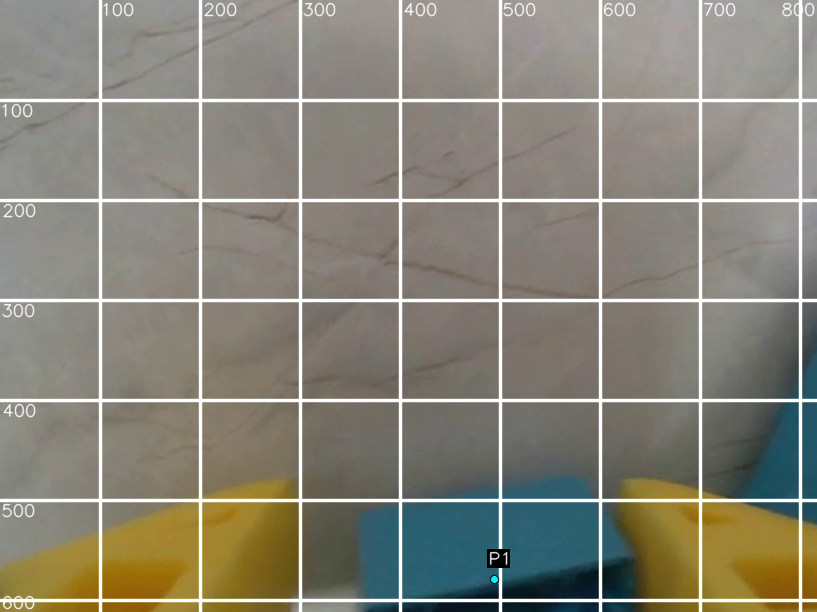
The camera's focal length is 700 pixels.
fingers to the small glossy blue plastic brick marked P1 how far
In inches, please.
around 0.7 in
